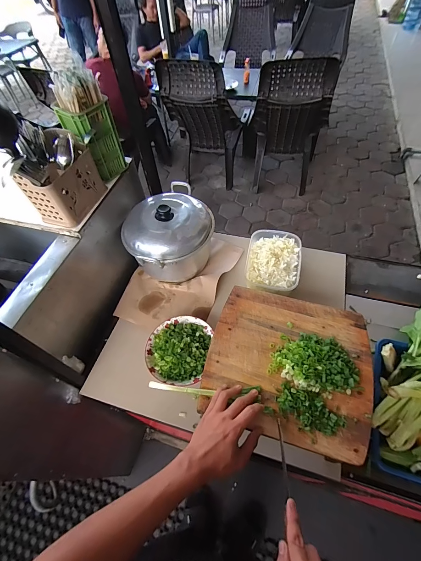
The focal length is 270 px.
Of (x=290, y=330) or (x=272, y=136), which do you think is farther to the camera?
(x=272, y=136)

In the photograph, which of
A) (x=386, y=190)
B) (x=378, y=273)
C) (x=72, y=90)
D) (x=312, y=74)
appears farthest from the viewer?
(x=386, y=190)

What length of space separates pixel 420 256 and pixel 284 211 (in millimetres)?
1040

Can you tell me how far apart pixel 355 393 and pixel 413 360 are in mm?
197

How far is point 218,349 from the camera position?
0.552 m

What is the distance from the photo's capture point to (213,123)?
6.923ft

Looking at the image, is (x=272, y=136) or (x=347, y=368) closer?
(x=347, y=368)

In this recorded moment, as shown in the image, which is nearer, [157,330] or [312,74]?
[157,330]

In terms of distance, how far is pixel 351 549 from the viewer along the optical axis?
3.516 feet

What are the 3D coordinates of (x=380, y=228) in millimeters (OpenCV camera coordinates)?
(1340, -413, 2145)

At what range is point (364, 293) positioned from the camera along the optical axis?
79.0 centimetres

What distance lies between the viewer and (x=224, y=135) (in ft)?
7.581

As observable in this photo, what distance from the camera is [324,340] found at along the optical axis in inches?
21.23

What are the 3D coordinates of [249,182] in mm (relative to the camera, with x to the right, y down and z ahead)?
(371, -932, 2583)

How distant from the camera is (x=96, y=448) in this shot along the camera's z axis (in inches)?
33.79

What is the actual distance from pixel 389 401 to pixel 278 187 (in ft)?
7.435

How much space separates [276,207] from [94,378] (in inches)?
82.98

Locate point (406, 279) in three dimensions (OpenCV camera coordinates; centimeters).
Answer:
(57.0, -0.2, 79.5)

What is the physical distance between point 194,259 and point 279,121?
5.347 ft

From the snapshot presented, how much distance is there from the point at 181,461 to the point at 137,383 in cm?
28.7

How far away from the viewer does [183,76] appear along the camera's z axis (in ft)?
5.827

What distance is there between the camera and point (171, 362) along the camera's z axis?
627 millimetres

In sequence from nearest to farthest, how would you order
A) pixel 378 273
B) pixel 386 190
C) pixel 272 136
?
pixel 378 273
pixel 272 136
pixel 386 190
